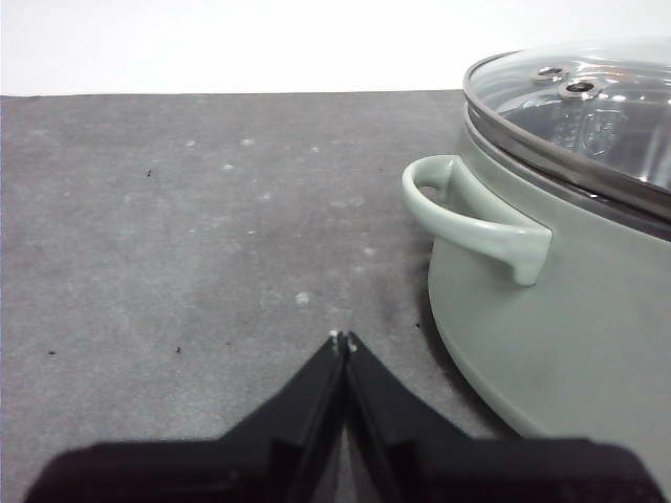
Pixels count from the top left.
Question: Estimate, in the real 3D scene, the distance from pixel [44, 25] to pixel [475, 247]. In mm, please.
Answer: 728 mm.

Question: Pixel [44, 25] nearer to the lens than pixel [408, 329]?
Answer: Nope.

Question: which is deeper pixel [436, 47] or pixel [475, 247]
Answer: Pixel [436, 47].

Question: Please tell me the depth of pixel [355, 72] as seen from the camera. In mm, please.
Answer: 730 mm.

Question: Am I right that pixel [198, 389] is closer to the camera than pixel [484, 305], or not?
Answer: Nope.

